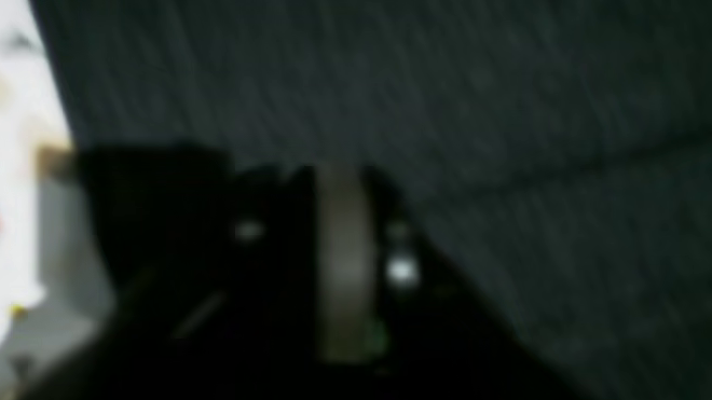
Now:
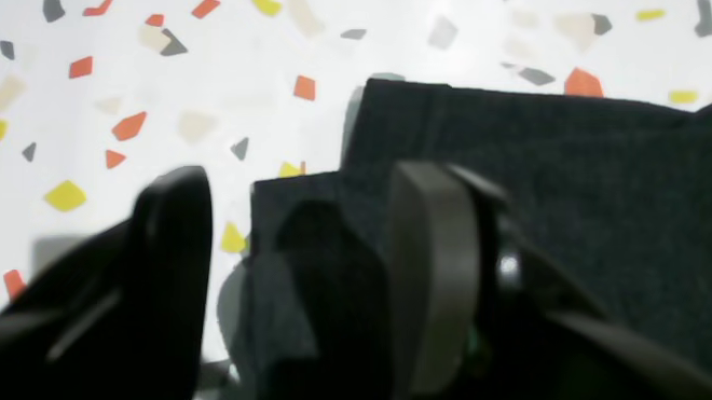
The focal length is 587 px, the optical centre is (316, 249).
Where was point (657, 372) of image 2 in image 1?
on the gripper
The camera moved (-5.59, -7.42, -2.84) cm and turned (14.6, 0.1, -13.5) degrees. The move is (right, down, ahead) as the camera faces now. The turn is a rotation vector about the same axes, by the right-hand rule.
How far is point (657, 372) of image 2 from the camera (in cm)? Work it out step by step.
In image 1: it moves with the camera, so can't triangulate
Depth: about 6.4 cm
